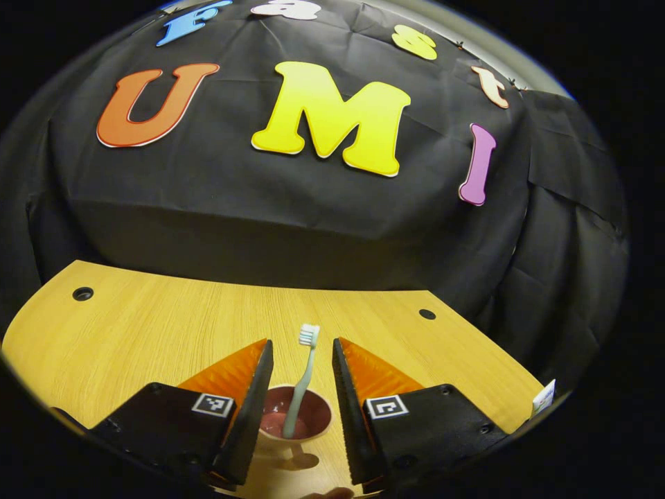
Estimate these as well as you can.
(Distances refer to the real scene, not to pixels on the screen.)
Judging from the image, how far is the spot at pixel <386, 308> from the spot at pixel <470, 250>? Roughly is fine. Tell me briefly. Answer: 380 mm
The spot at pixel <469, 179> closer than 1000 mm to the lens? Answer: yes
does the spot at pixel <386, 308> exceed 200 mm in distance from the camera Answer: yes
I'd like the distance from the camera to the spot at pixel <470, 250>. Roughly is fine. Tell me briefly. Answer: 628 mm or so.
